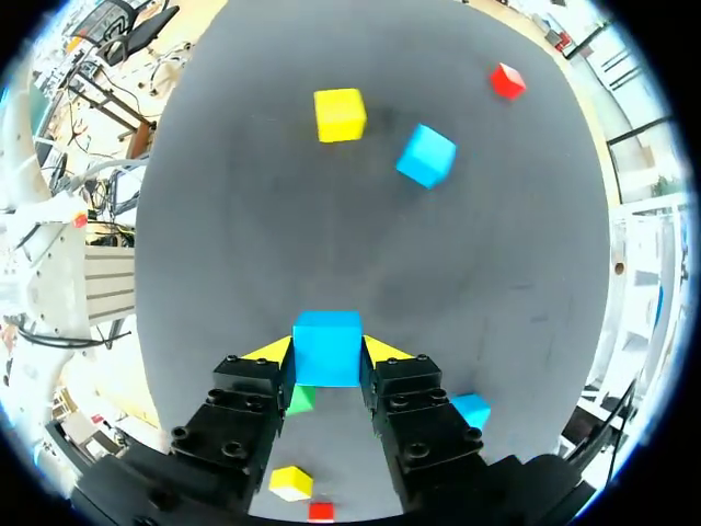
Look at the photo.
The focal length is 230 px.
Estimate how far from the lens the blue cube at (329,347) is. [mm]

94 mm.

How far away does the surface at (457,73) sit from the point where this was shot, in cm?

16 cm.

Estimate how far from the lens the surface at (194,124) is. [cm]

16 cm.

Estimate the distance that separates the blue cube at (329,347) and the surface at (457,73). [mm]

274 mm.

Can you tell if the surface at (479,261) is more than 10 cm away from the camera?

Yes.

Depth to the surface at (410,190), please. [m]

0.16 m.

